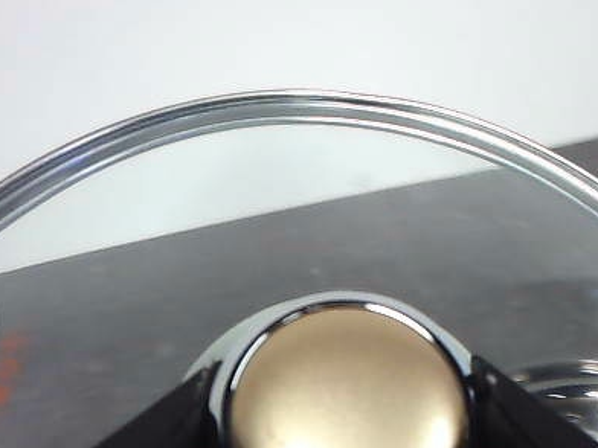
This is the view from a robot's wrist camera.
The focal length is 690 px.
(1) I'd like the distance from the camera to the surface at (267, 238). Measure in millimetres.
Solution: 797 millimetres.
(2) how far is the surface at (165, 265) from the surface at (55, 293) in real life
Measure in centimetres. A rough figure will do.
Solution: Close to 12 centimetres.
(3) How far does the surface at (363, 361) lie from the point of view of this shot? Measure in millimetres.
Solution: I'd estimate 109 millimetres.
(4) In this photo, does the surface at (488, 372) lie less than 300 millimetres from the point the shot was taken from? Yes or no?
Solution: Yes
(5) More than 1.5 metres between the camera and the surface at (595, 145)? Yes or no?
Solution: No
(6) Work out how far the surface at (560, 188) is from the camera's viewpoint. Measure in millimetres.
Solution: 236 millimetres, roughly.
